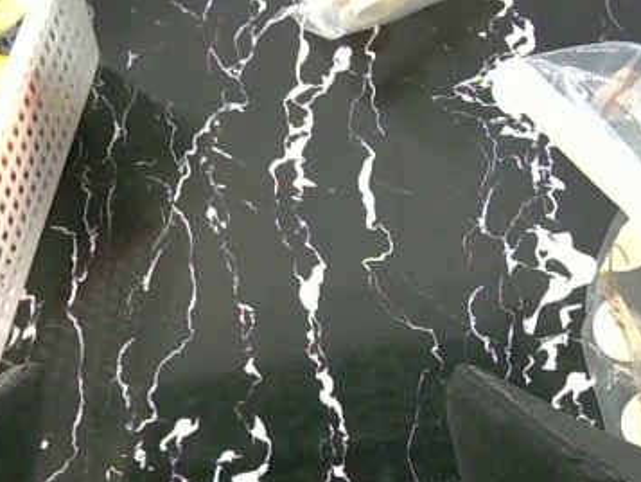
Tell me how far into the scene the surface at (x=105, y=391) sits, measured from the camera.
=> About 37.3 centimetres.
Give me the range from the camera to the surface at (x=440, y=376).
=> About 33.7 centimetres.
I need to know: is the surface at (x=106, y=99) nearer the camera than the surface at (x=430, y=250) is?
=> No.
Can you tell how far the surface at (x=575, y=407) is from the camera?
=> About 31.6 centimetres.
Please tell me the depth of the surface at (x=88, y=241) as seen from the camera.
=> About 43.1 centimetres.
